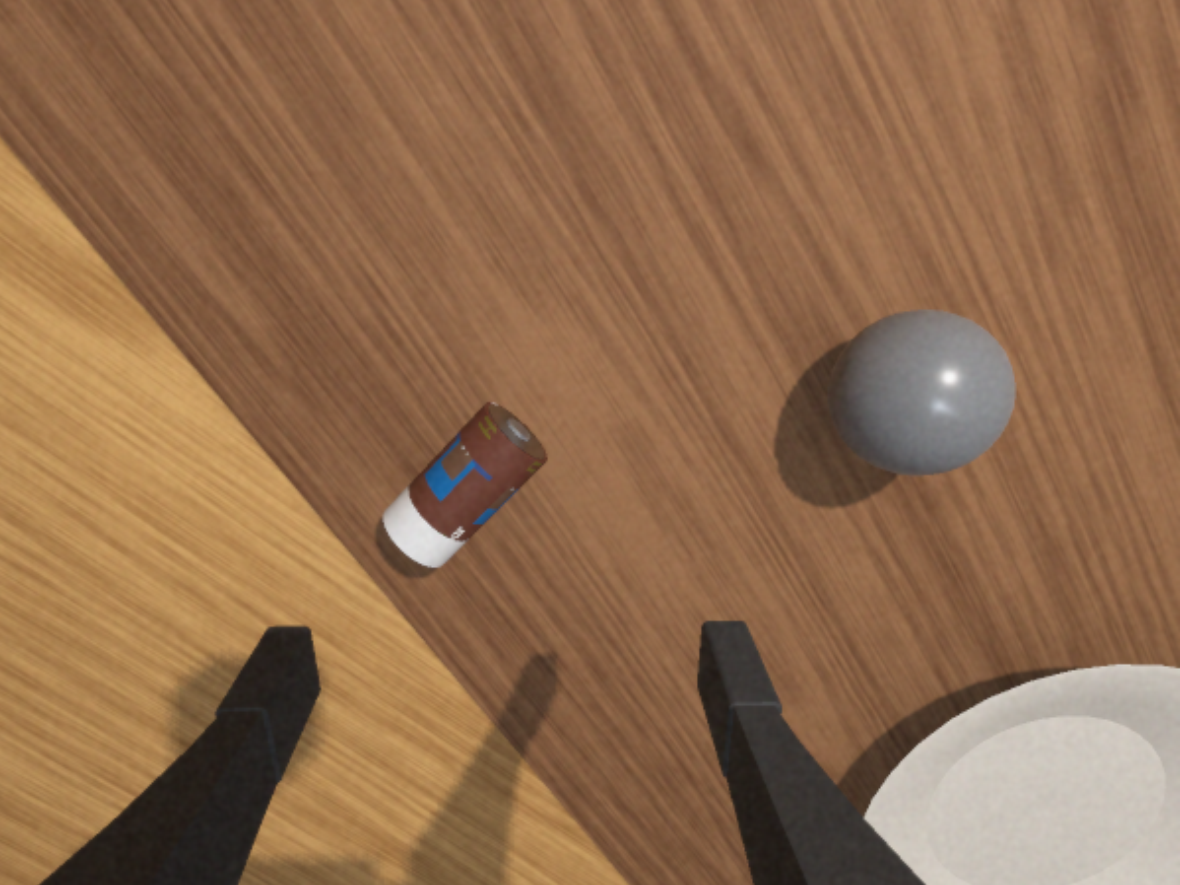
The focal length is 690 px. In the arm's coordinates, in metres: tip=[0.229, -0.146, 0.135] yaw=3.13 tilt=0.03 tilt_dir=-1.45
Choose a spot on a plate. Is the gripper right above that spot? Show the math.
Plate: pixel (1048, 801)
Where the gripper would land: (526, 471)
Offset right in the image ~ 0.204 m
Offset up in the image ~ -0.142 m
Image right, in the arm's axes = (cos(yaw), sin(yaw)) = (cos(3.13), sin(3.13)) = (-1.000, 0.012)
Image up, in the arm's axes = (-sin(yaw), cos(yaw)) = (-0.012, -1.000)
Move = offset right * image right + offset up * image up = 0.204 * (-1.000, 0.012) + (-0.142) * (-0.012, -1.000) = (-0.202, 0.144) m
Target = tip + move = (0.229, -0.146) + (-0.202, 0.144) = (0.027, -0.002) m
Distance to move = sqrt((-0.202)**2 + 0.144**2) = 0.248 m
Lined up (within 0.02 m)? 0.248 >= 0.02, so no
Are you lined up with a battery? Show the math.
Battery: pixel (463, 485)
Where the gripper would land: (526, 471)
Offset right in the image ~ -0.018 m
Offset up in the image ~ 0.006 m, after correcting for the viewing angle (in raw pixels, the point is below the landing spot)
Image right, in the arm's axes = (cos(yaw), sin(yaw)) = (cos(3.13), sin(3.13)) = (-1.000, 0.012)
Image up, in the arm's axes = (-sin(yaw), cos(yaw)) = (-0.012, -1.000)
Move = offset right * image right + offset up * image up = -0.018 * (-1.000, 0.012) + 0.006 * (-0.012, -1.000) = (0.018, -0.006) m
Target = tip + move = (0.229, -0.146) + (0.018, -0.006) = (0.247, -0.152) m
Distance to move = sqrt(0.018**2 + (-0.006)**2) = 0.019 m
Lined up (within 0.02 m)? 0.019 < 0.02, so yes
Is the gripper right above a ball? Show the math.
Ball: pixel (920, 393)
Where the gripper would land: (526, 471)
Offset right in the image ~ 0.104 m
Offset up in the image ~ 0.038 m
Image right, in the arm's axes = (cos(yaw), sin(yaw)) = (cos(3.13), sin(3.13)) = (-1.000, 0.012)
Image up, in the arm's axes = (-sin(yaw), cos(yaw)) = (-0.012, -1.000)
Move = offset right * image right + offset up * image up = 0.104 * (-1.000, 0.012) + 0.038 * (-0.012, -1.000) = (-0.104, -0.037) m
Target = tip + move = (0.229, -0.146) + (-0.104, -0.037) = (0.125, -0.183) m
Distance to move = sqrt((-0.104)**2 + (-0.037)**2) = 0.110 m
Lined up (within 0.02 m)? 0.110 >= 0.02, so no
